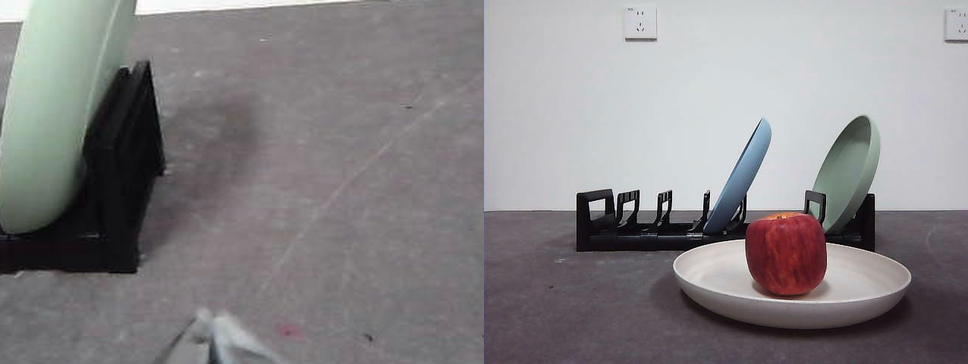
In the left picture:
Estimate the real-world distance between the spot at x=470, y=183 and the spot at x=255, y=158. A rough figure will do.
About 14 cm apart.

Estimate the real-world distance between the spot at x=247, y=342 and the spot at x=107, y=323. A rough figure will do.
About 22 cm apart.

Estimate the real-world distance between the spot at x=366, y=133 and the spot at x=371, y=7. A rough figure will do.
About 29 cm apart.

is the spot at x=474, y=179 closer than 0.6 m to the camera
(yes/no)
yes

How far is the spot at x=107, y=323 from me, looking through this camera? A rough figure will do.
Around 32 cm.

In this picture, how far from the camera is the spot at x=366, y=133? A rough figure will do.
Looks like 48 cm.

